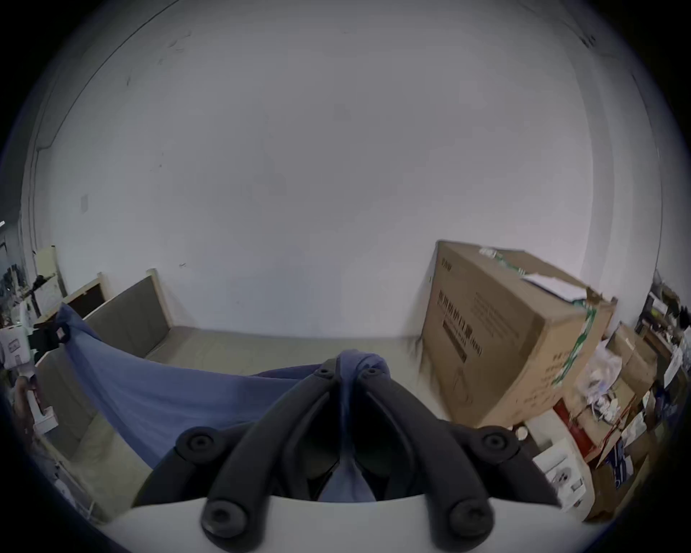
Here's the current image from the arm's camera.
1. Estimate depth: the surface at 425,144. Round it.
About 26 in.
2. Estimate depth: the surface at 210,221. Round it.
About 30 in.
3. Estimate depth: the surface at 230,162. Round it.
About 26 in.
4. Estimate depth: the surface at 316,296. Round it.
About 36 in.
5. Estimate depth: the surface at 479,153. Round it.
About 26 in.
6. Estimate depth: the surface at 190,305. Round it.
About 36 in.
